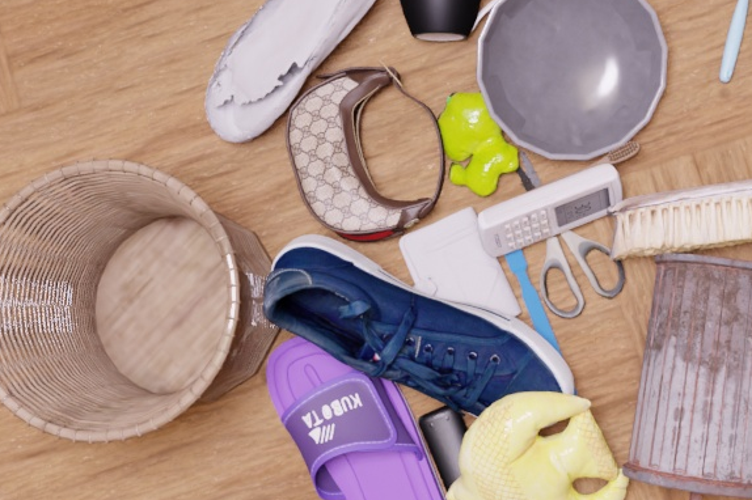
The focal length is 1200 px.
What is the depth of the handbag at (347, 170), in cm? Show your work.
Edge pixels: (366, 67), (366, 241)
True size across the view ≈ 16.2 cm
Size in the image = 241 − 67 = 174 px
Distance = focal length × true size ÷ size in the image = 1200 × 16.2 ÷ 174 = 111.7 cm
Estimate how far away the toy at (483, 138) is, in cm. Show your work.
Edge pixels: (444, 105), (497, 186)
True size across the view ≈ 9.1 cm
Size in the image = √((497 − 444)² + (186 − 105)²) = 97 px
Distance = focal length × true size ÷ size in the image = 1200 × 9.1 ÷ 97 = 112.6 cm
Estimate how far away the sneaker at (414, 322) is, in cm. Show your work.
Edge pixels: (273, 261), (573, 392)
True size across the view ≈ 28.3 cm
Size in the image = √((573 − 273)² + (392 − 261)²) = 327 px
Distance = focal length × true size ÷ size in the image = 1200 × 28.3 ÷ 327 = 103.9 cm
